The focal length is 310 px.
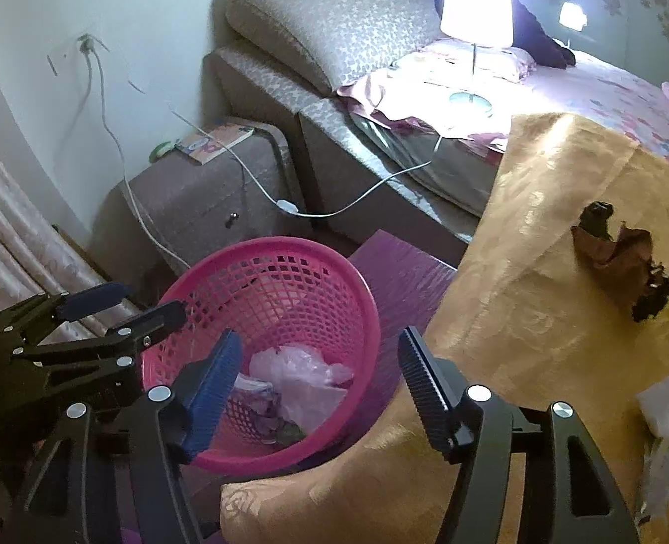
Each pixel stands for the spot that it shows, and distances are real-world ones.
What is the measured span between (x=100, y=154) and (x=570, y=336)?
1.106 m

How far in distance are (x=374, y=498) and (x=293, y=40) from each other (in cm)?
92.2

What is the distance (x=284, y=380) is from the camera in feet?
1.023

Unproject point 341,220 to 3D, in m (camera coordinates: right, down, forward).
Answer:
(0.021, -0.158, 0.925)

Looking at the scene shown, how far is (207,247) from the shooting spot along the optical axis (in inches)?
30.88

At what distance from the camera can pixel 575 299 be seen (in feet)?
0.417

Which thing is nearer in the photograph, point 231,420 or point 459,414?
point 459,414

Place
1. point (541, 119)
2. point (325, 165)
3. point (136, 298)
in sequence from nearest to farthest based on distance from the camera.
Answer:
point (541, 119) < point (325, 165) < point (136, 298)

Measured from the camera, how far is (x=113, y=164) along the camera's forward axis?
2.469 ft

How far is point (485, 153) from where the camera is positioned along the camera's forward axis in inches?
21.04

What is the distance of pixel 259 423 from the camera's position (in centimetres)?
33.3

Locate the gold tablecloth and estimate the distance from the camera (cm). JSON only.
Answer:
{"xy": [546, 328], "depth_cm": 12.3}

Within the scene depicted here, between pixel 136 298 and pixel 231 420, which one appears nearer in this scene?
pixel 231 420

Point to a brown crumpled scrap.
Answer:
[621, 259]

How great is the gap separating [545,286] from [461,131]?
55.3 cm

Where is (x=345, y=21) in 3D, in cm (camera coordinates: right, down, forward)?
(4.3, -75.2, 69.7)

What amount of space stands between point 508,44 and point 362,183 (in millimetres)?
502

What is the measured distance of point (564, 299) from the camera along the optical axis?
0.424ft

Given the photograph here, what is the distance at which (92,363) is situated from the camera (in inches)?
3.69
